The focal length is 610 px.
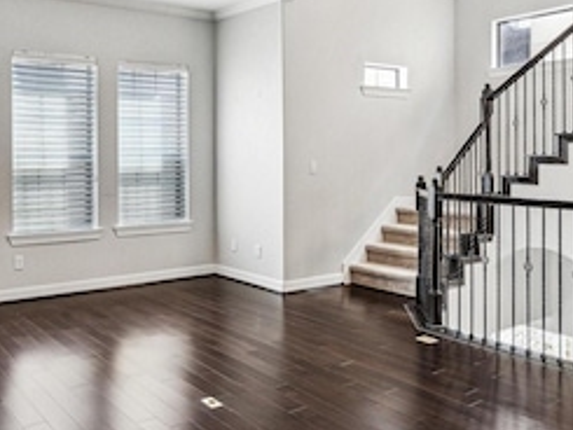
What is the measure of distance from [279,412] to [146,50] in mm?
4206

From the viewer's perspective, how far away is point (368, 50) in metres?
7.10

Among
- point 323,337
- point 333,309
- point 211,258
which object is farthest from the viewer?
point 211,258

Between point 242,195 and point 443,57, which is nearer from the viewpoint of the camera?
point 242,195

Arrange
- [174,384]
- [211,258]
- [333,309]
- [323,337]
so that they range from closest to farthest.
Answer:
[174,384] → [323,337] → [333,309] → [211,258]

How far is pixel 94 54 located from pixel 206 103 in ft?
4.88

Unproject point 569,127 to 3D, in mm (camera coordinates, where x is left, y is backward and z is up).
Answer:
(-2897, -7019, 982)

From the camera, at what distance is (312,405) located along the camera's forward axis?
3.60 m

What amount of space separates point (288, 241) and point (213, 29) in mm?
2603

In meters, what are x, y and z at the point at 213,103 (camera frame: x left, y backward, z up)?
(0.88, -6.95, 1.31)

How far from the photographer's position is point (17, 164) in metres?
5.45

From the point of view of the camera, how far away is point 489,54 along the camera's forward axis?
800cm

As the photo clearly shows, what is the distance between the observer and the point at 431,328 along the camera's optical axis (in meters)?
5.11

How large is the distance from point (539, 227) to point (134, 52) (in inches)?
180

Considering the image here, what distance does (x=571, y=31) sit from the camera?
6130 millimetres

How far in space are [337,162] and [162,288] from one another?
232 cm

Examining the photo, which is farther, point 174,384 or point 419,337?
point 419,337

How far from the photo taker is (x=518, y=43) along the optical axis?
786 cm

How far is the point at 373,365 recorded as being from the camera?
4319mm

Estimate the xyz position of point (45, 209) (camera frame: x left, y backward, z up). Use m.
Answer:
(2.36, -5.68, 0.06)

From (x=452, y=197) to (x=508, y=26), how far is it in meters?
3.93

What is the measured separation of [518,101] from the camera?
7.41 metres

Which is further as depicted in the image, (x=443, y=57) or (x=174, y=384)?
(x=443, y=57)
